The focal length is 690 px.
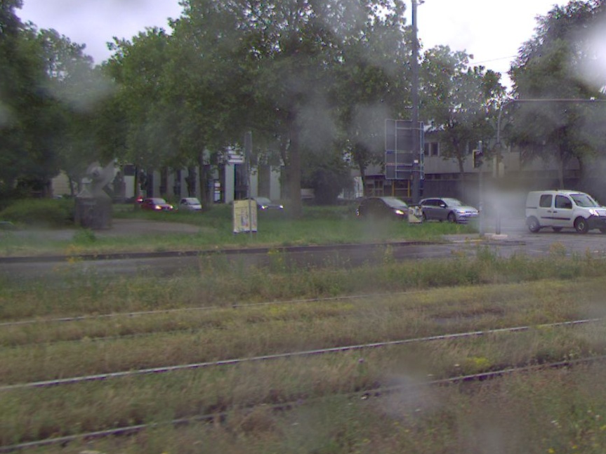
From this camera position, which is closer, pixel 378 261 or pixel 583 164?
pixel 378 261

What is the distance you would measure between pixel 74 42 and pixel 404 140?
173 feet

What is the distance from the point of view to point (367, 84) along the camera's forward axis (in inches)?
1288

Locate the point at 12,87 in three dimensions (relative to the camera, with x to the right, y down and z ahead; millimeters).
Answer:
(-10862, -5189, 28770)

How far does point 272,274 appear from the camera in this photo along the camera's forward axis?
1122cm

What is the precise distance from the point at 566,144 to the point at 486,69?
30.5ft

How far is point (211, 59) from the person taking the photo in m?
39.4

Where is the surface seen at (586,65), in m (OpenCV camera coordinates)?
(22.99, -12.62, 52.78)

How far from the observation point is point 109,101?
176 ft

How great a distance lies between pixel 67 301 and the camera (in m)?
9.67

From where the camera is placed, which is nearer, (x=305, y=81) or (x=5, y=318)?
(x=5, y=318)

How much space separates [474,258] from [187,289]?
4927 millimetres

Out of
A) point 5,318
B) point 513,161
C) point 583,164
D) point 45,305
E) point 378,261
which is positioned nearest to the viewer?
point 5,318

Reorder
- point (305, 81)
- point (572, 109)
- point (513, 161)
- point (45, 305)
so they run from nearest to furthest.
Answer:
point (45, 305), point (305, 81), point (572, 109), point (513, 161)

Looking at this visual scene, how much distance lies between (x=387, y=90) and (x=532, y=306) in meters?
30.3

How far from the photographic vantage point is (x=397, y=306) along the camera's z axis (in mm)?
8251

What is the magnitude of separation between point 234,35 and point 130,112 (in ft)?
62.7

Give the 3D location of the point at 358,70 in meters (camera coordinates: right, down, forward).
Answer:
(2.77, -7.41, 33.90)

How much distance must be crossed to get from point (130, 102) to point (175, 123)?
454 centimetres

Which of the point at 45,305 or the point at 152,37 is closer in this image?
the point at 45,305

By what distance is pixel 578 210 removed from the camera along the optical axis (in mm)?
27383

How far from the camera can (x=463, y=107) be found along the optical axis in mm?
55363

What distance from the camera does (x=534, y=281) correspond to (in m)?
10.3
